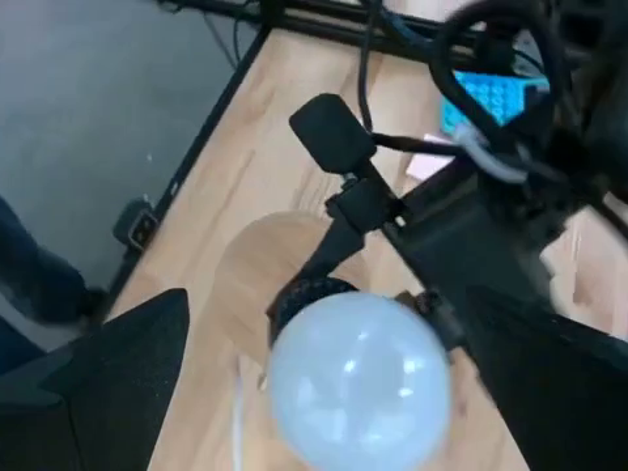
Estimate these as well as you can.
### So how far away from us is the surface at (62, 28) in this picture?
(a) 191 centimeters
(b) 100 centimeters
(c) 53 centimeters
(a) 191 centimeters

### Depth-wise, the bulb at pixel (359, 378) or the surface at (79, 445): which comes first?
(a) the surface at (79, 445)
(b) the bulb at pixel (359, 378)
(a) the surface at (79, 445)

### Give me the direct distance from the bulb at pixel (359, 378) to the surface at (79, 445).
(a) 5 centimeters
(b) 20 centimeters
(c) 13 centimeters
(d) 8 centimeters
(d) 8 centimeters

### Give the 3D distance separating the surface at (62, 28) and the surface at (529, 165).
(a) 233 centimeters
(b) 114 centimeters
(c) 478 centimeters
(a) 233 centimeters

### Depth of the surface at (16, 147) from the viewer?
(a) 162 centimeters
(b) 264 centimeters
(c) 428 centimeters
(a) 162 centimeters

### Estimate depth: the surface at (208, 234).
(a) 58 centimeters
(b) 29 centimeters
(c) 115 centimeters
(a) 58 centimeters

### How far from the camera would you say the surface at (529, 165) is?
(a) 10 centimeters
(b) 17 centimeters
(b) 17 centimeters

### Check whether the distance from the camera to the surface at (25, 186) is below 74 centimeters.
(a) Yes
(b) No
(b) No

